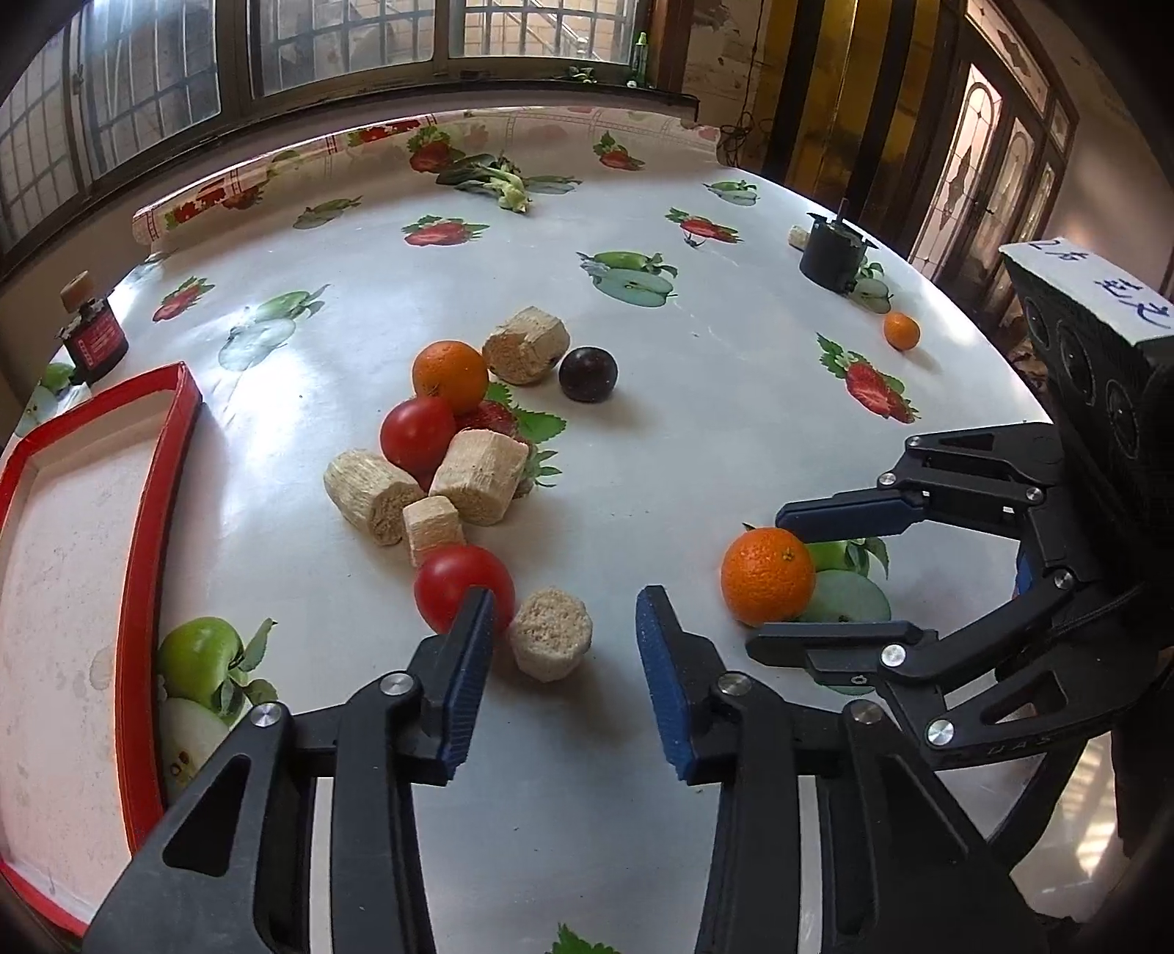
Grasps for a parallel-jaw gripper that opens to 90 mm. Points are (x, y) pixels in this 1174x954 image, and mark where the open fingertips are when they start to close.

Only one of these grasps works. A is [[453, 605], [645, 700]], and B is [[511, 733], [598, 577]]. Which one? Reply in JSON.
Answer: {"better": "B", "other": "blocked"}

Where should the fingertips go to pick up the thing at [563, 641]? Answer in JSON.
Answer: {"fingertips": [[495, 623], [605, 673]]}

